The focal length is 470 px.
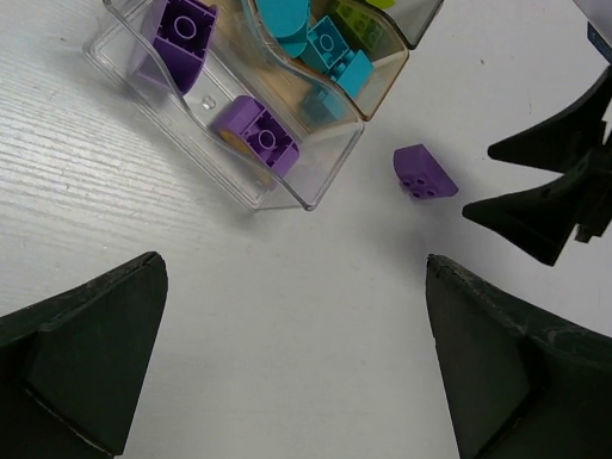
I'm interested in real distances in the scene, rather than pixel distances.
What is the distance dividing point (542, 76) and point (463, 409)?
0.631 meters

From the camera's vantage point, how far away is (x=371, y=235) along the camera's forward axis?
0.407 meters

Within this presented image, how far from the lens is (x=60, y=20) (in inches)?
10.47

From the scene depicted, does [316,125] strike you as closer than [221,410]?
No

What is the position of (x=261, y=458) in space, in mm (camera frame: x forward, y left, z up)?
(331, 31, -159)

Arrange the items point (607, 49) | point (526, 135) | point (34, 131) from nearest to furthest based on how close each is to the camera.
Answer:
1. point (34, 131)
2. point (526, 135)
3. point (607, 49)

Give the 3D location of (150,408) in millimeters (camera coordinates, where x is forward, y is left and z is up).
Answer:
(287, 94, -108)

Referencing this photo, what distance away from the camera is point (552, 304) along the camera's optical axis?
59.5 centimetres

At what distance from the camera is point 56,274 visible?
260mm

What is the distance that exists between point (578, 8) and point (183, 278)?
2.445ft

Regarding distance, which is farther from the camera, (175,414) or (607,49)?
(607,49)

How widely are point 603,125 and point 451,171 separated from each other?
0.147 meters

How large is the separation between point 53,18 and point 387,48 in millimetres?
230

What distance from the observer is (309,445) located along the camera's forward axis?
0.356 metres

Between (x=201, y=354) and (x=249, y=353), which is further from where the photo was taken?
(x=249, y=353)

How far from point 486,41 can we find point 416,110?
0.558 ft

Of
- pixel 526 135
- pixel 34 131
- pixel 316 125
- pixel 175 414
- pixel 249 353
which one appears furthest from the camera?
pixel 526 135

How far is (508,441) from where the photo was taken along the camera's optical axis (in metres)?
0.088

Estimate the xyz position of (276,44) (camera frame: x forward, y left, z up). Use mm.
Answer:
(305, 20, 122)

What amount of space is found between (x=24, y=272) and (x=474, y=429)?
23.9 centimetres

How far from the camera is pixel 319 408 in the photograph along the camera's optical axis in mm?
363

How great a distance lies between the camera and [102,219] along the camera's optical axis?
27.6 centimetres

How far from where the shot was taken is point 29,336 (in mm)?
82
